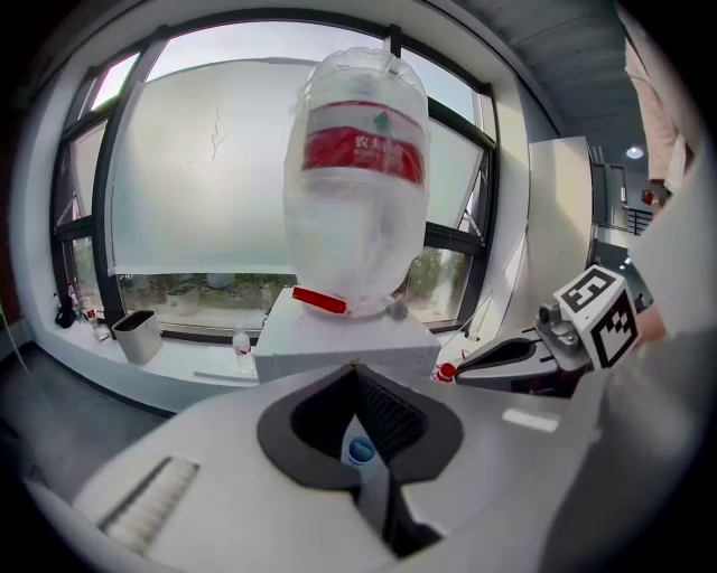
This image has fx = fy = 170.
the small bottle seen at 240,347 camera depth: 23 in
the spot at 439,347-to-spot at 257,223 depth gap: 19 in
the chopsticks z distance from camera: Can't see any chopsticks
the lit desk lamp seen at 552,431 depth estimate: Not in frame
the spot at 440,311 camera range: 55 in
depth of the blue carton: Not in the image
Euclidean the spot at 271,190–the jug seen at 356,189: 29 in
